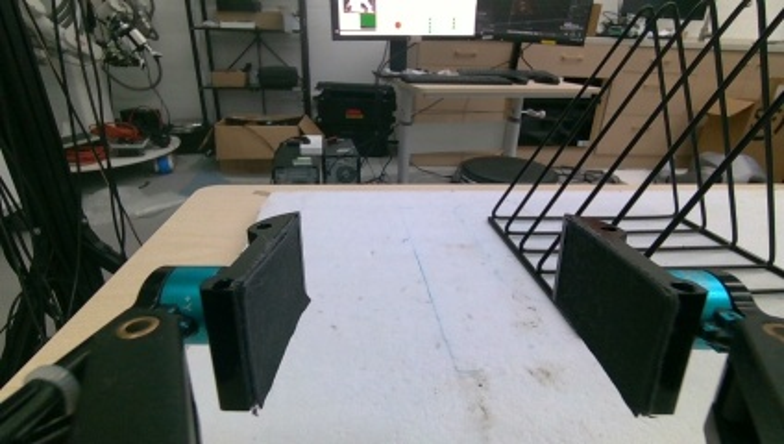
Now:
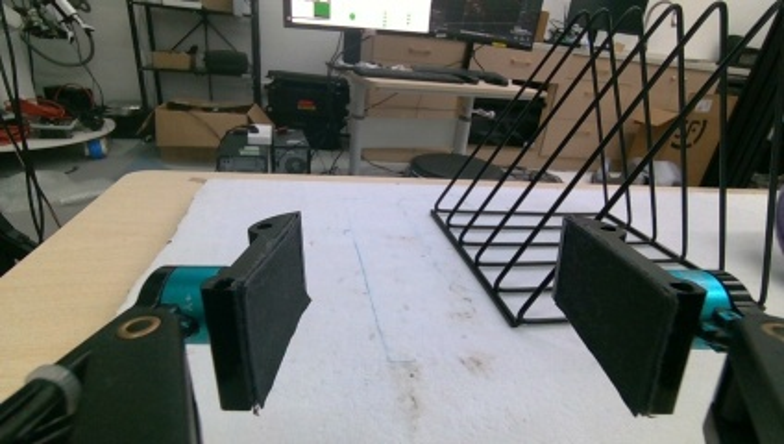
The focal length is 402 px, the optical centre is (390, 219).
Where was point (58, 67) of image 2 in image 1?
[131, 92]
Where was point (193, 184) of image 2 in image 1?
[257, 197]
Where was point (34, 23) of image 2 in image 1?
[112, 54]
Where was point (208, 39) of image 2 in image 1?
[261, 57]
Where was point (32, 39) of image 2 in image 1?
[110, 69]
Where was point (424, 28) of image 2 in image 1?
[470, 31]
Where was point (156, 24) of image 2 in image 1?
[214, 46]
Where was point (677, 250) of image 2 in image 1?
[763, 255]
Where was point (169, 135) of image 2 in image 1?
[227, 149]
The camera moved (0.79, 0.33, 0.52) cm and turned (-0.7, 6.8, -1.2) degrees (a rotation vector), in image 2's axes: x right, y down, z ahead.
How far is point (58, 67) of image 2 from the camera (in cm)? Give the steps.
Same point in image 1: (131, 92)
Lens distortion: small
With the camera's turn undone = (131, 92) rotated by (0.7, -6.8, 1.2) degrees = (59, 68)
Parallax in x = 59 - 58 = 1 px, too small to triangulate
Estimated depth ≈ 255.2 cm
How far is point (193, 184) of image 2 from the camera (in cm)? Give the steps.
Same point in image 1: (257, 197)
Lens distortion: small
With the camera's turn undone = (257, 197) rotated by (0.7, -6.8, 1.2) degrees = (202, 187)
Parallax in x = 202 - 193 = 9 px, too small to triangulate
Estimated depth ≈ 41.4 cm
